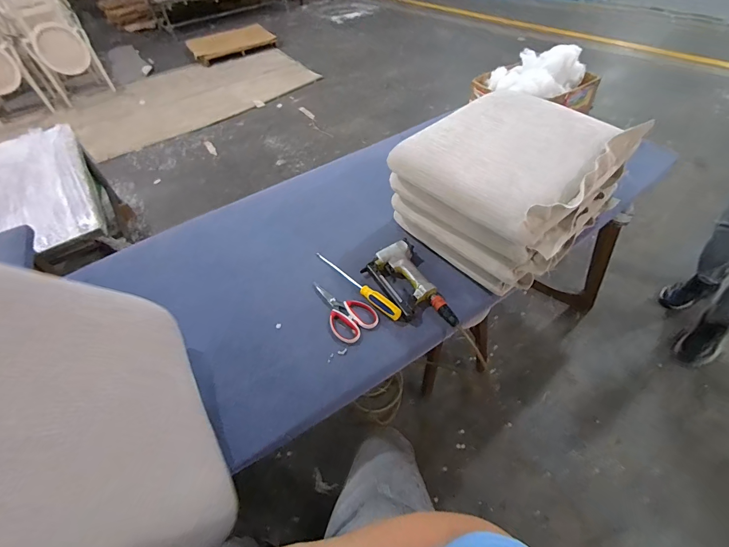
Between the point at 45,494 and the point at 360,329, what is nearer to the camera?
the point at 45,494

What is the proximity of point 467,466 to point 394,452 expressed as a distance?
629 mm

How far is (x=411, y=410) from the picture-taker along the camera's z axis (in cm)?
133.0

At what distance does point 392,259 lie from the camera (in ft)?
2.722

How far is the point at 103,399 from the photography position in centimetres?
46.0

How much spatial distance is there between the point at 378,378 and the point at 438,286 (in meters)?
0.259

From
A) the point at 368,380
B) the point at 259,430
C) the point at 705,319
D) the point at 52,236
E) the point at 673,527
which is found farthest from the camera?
the point at 705,319

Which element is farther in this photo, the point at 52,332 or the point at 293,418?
the point at 293,418

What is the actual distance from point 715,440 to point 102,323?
191.7cm

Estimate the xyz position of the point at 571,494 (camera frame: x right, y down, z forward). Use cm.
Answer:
(69.8, 74.5, 115.7)

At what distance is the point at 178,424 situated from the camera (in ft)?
1.685

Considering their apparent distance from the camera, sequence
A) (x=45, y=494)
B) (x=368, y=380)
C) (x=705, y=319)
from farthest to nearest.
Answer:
(x=705, y=319), (x=368, y=380), (x=45, y=494)

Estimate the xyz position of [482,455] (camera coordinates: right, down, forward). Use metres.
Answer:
(0.411, 0.631, 1.188)

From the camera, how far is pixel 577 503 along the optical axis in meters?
1.135

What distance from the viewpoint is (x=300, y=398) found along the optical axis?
651mm

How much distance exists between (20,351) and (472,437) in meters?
1.251

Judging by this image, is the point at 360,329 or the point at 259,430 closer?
the point at 259,430

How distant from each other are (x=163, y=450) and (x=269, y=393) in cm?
21.4

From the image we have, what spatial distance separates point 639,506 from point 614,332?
0.686 metres

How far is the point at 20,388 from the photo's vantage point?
395 millimetres

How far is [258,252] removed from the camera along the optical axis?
950 mm

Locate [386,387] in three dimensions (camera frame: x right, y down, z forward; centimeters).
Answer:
(9.0, 45.8, 138.0)

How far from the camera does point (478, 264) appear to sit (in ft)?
2.406
